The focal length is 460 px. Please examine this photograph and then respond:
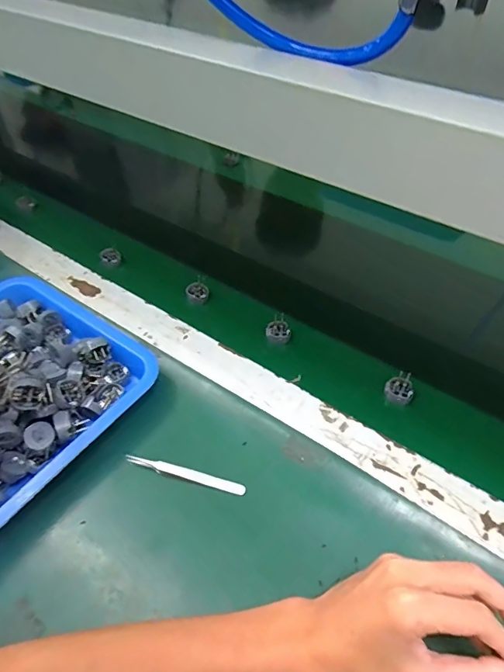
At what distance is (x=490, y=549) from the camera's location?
38.3 centimetres

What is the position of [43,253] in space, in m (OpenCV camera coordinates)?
(-0.295, -0.117, 0.651)

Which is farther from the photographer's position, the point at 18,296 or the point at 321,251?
the point at 321,251

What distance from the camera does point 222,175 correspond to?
4.169ft

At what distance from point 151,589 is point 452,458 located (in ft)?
1.065

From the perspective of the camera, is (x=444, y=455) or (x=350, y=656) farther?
(x=444, y=455)

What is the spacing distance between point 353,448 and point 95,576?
254 millimetres

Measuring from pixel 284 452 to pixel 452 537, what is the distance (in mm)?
158

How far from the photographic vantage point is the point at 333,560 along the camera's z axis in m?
0.382

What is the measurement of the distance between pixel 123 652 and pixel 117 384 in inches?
10.10

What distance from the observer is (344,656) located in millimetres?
294

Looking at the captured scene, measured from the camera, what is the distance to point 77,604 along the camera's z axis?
36.7 centimetres

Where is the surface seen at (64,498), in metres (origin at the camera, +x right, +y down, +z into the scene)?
(-0.174, 0.151, 0.427)

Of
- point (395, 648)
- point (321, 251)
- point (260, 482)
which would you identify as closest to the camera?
point (395, 648)

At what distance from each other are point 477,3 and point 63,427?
1.799 feet

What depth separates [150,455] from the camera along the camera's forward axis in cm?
45.4

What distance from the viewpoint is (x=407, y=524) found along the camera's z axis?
1.276ft

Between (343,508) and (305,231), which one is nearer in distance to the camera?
(343,508)

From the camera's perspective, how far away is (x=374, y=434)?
18.04 inches

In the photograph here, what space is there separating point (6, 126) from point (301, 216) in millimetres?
1099

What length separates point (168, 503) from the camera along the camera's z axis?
42.1 centimetres

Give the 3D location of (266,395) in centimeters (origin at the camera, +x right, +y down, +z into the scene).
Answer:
(1.5, 6.3, 49.0)

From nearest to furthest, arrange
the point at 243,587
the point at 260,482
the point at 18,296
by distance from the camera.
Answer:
the point at 243,587 → the point at 260,482 → the point at 18,296
